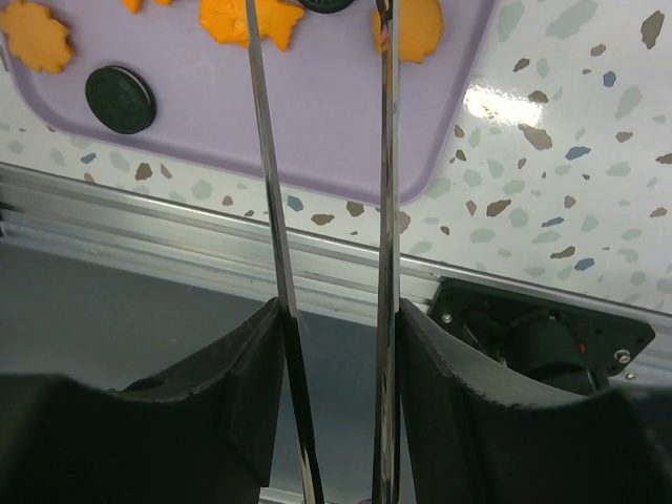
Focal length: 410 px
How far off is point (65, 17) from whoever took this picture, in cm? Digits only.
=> 26.9
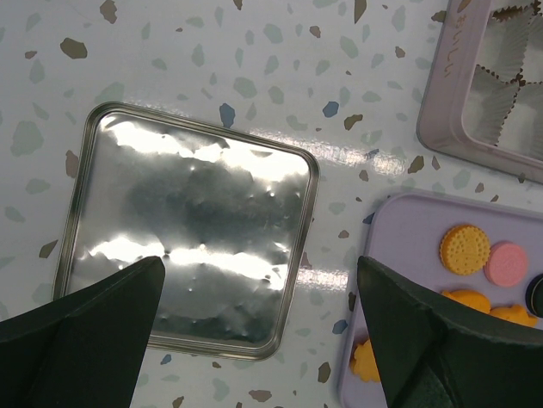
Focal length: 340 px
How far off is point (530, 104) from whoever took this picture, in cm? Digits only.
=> 30.6
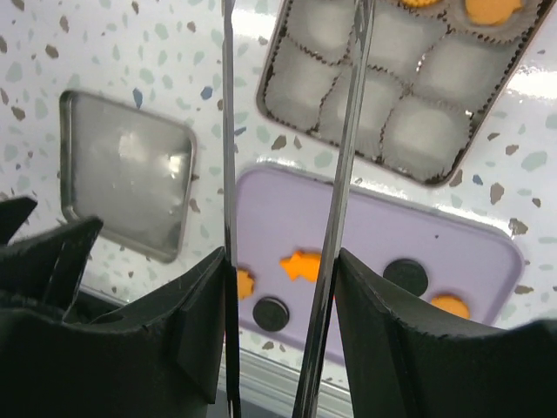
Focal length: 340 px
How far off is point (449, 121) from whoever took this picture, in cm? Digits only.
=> 30.3
